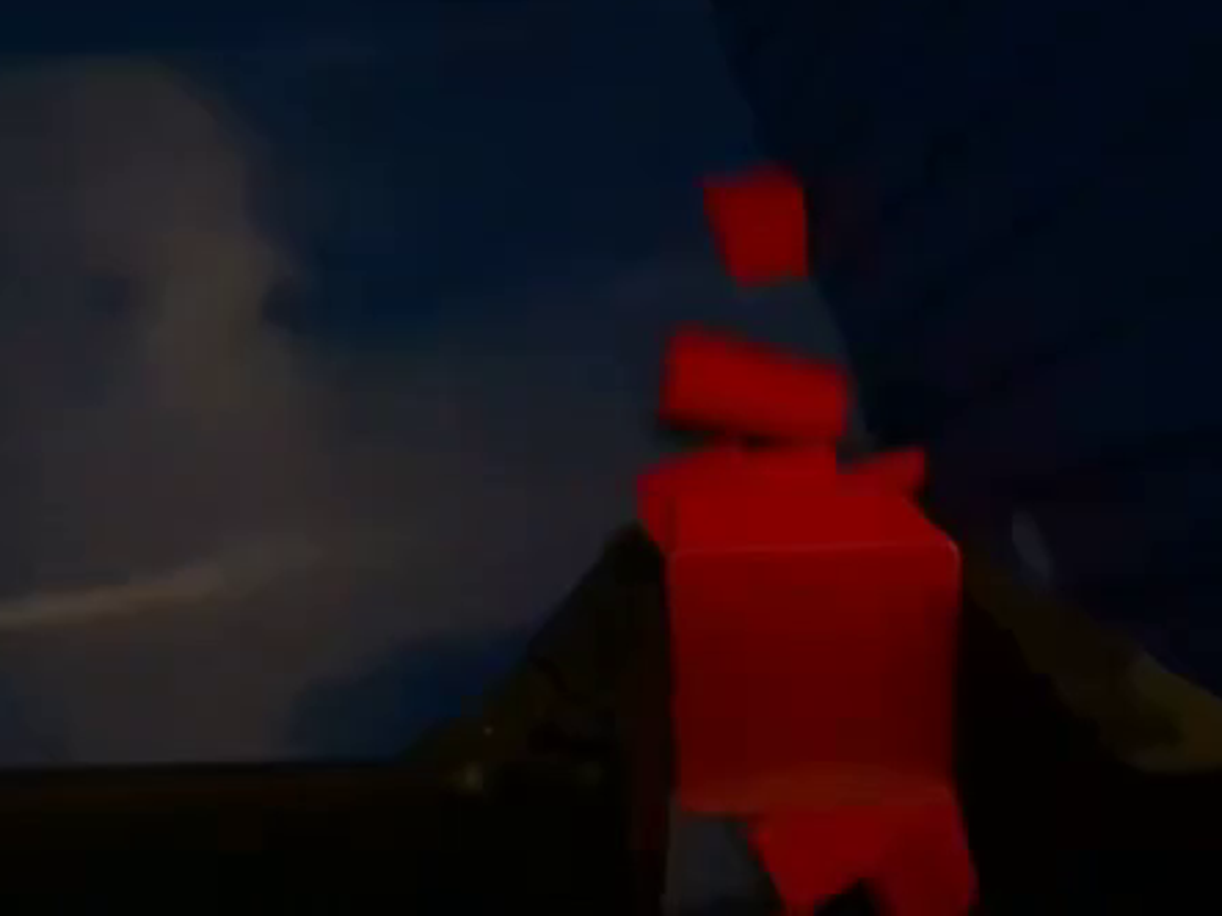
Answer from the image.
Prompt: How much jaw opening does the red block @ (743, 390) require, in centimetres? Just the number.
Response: 2.9

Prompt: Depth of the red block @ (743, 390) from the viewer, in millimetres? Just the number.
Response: 300

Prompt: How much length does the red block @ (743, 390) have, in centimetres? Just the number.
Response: 6.4

